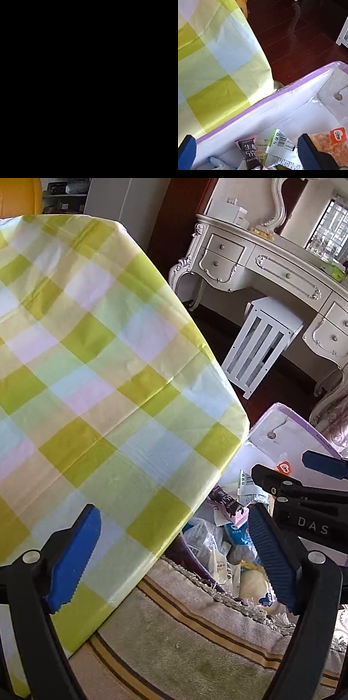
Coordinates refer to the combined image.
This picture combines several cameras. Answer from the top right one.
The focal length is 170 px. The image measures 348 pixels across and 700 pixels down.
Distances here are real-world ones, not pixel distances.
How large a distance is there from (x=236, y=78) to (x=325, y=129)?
215mm

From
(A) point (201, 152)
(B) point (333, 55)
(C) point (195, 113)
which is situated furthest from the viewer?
(B) point (333, 55)

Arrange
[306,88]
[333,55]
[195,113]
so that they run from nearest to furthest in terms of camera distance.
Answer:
[195,113] < [306,88] < [333,55]

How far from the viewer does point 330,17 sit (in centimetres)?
132.0

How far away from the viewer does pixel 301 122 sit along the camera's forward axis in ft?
1.049

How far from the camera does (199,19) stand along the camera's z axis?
0.219 m

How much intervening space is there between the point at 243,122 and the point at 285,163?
80 mm

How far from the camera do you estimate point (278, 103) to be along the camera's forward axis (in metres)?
0.243

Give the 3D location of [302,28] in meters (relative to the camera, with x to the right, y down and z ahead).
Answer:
(0.291, -0.404, 1.192)

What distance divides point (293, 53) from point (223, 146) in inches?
35.17

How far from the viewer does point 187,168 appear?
88mm

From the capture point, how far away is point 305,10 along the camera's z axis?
52.43 inches

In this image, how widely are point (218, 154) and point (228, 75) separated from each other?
145 millimetres

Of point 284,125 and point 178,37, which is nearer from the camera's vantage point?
point 178,37

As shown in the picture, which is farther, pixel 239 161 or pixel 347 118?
pixel 347 118

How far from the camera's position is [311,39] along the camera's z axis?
3.732 ft

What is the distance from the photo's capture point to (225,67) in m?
0.201

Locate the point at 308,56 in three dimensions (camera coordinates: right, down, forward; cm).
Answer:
(28.3, -18.0, 105.5)

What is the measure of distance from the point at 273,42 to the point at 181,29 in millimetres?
909

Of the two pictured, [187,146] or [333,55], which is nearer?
[187,146]

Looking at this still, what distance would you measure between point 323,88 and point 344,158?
135mm

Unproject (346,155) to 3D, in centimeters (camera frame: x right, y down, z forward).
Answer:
(14.1, 11.3, 24.8)

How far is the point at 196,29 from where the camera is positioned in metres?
0.224
